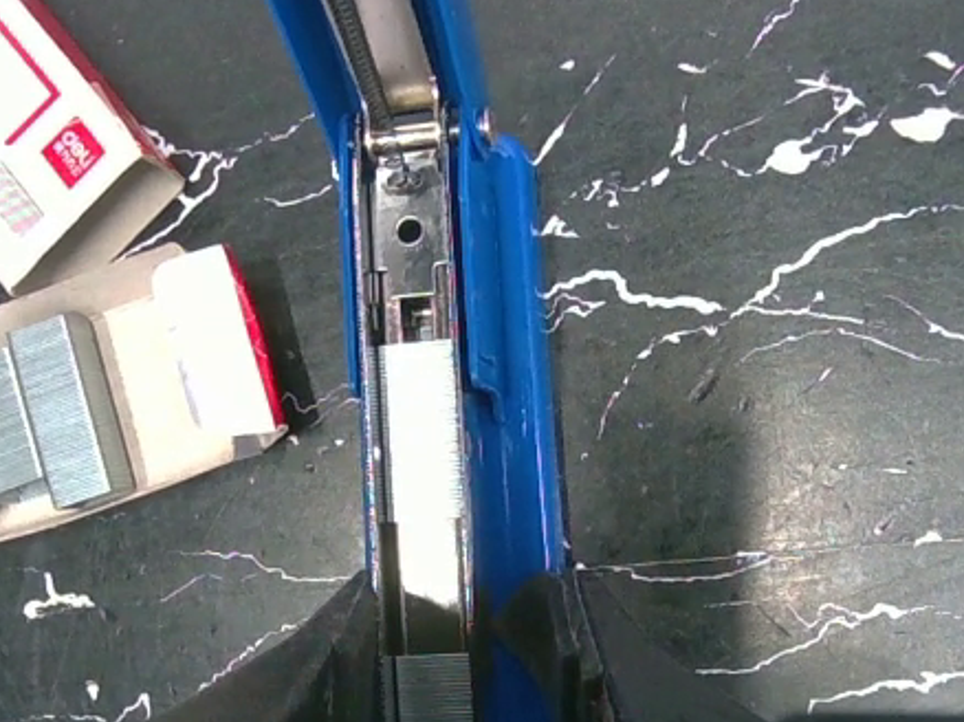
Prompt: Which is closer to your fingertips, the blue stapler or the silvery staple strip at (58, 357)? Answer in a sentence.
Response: Checking the blue stapler against the silvery staple strip at (58, 357), the one nearer my gripper is the blue stapler.

